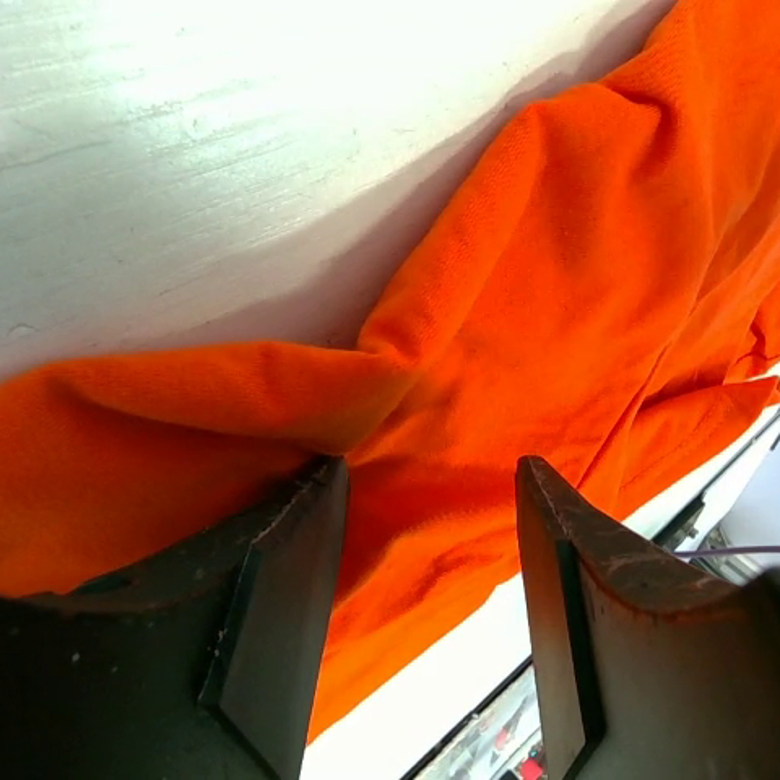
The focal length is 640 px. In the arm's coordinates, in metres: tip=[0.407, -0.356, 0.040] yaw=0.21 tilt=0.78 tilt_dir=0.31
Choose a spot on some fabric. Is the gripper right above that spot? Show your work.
Fabric: pixel (580, 317)
Going straight down, the gripper lands at: (403, 447)
Gap right in the image ≈ 0.056 m
Gap up in the image ≈ 0.013 m
Image right, in the arm's axes = (cos(yaw), sin(yaw)) = (cos(0.21), sin(0.21)) = (0.978, 0.208)
Image up, in the arm's axes = (-sin(yaw), cos(yaw)) = (-0.208, 0.978)
Move = gap right × image right + gap up × image up = 0.056 × (0.978, 0.208) + 0.013 × (-0.208, 0.978) = (0.052, 0.024) m
Target = tip + move = (0.407, -0.356) + (0.052, 0.024) = (0.459, -0.332) m
Distance to move = √(0.052² + 0.024²) = 0.057 m
Lined up (within 0.02 m)? 0.057 ≥ 0.02, so no
